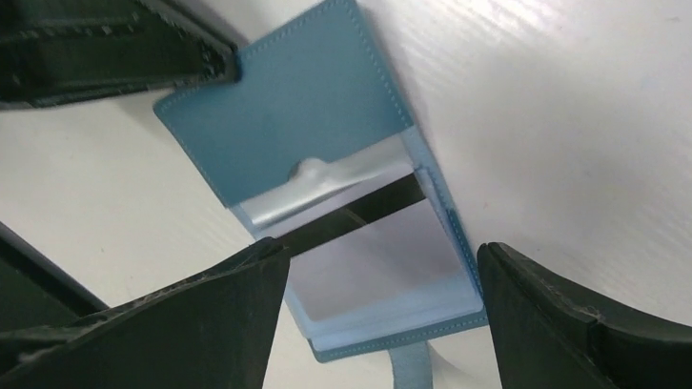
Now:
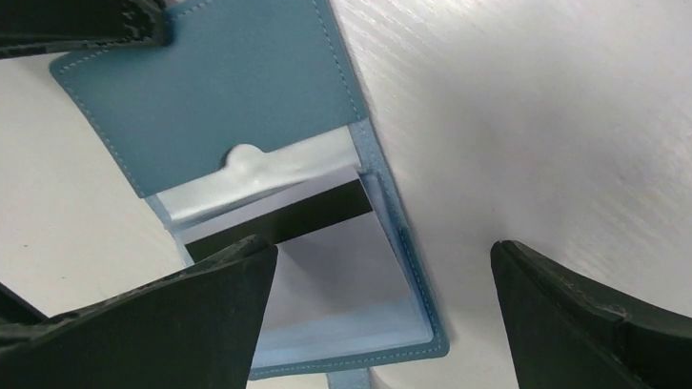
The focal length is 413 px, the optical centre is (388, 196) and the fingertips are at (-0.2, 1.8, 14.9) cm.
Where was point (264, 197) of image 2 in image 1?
[331, 197]
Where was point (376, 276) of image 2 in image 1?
[431, 255]
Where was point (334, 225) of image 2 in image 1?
[391, 214]
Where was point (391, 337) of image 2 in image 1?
[445, 310]
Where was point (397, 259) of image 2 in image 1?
[448, 237]
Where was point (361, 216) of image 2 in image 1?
[416, 204]
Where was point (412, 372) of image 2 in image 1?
[467, 344]
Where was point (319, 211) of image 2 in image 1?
[380, 203]
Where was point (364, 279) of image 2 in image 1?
[420, 259]
